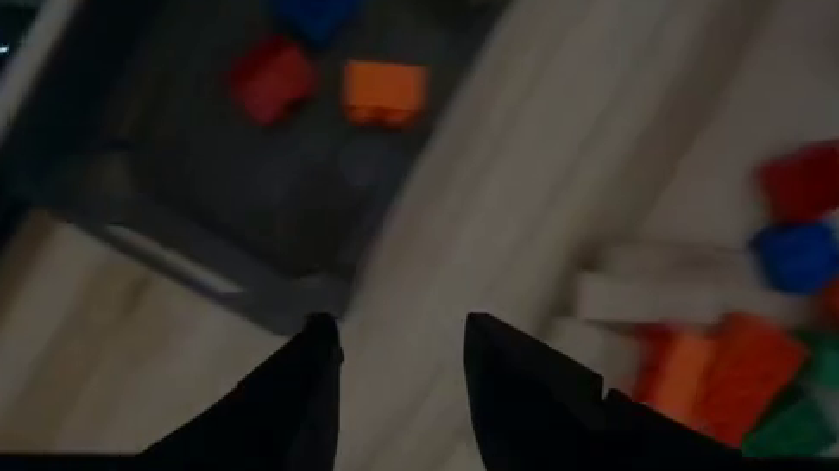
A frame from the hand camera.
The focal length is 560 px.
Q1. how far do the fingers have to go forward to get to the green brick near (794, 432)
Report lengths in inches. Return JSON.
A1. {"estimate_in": 5.6}

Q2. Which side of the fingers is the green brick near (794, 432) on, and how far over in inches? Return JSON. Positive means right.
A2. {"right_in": 8.5}

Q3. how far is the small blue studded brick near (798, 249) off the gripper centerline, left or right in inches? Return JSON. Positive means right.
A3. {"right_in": 8.3}

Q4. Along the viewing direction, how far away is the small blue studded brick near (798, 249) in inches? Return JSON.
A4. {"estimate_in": 11.0}

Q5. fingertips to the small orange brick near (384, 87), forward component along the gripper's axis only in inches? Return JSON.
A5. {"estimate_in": 6.2}

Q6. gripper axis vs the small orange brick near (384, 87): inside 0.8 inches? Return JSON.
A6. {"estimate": false}

